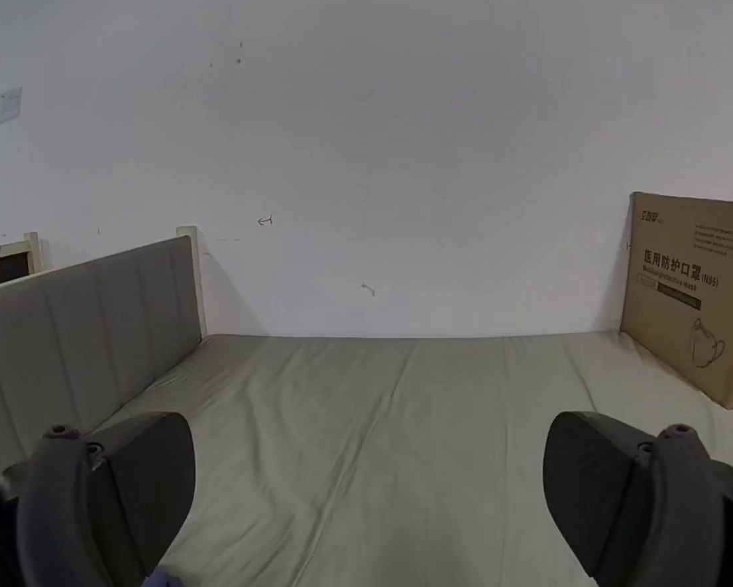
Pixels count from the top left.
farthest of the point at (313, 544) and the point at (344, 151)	point at (344, 151)
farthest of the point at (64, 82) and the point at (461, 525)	point at (64, 82)
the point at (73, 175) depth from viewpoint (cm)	116.3
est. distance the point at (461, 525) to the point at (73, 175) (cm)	167.8
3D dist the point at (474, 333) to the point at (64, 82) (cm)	189.6
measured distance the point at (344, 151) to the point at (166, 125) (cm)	64.5
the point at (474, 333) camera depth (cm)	123.3
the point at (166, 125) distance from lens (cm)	109.8
